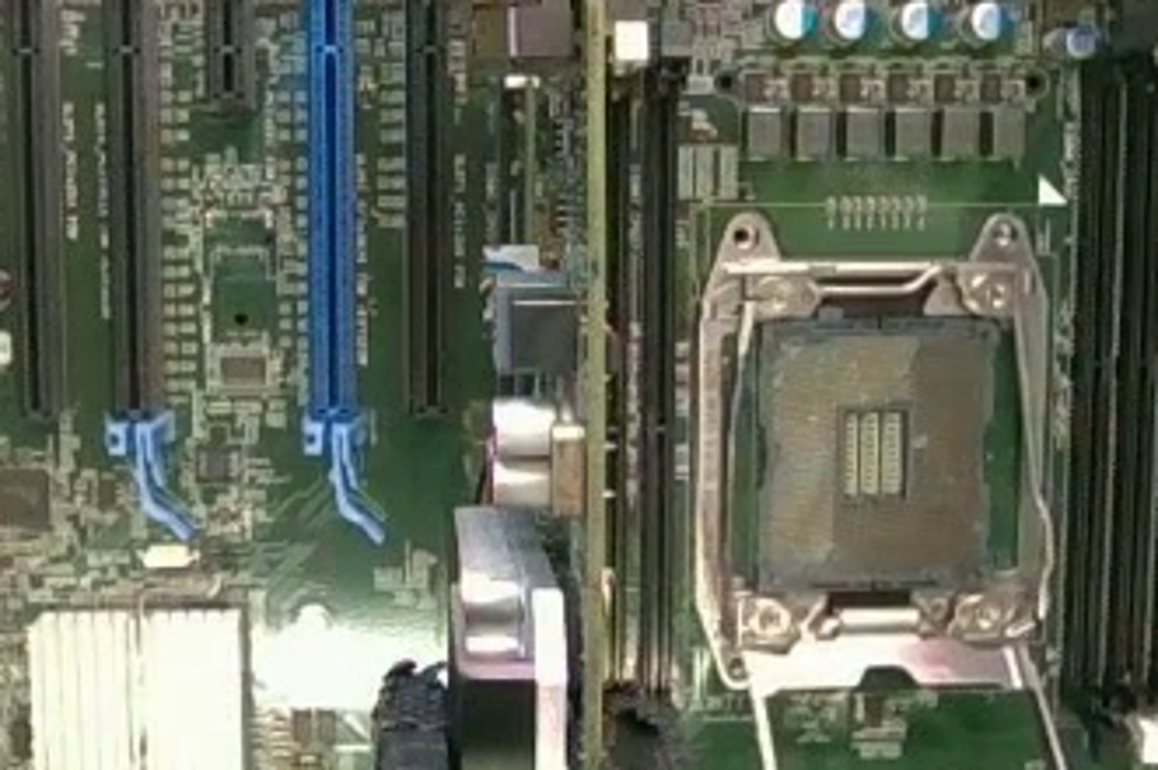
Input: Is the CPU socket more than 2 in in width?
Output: yes
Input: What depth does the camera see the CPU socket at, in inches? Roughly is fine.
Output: about 12 in
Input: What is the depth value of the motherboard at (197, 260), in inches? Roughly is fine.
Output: about 11 in
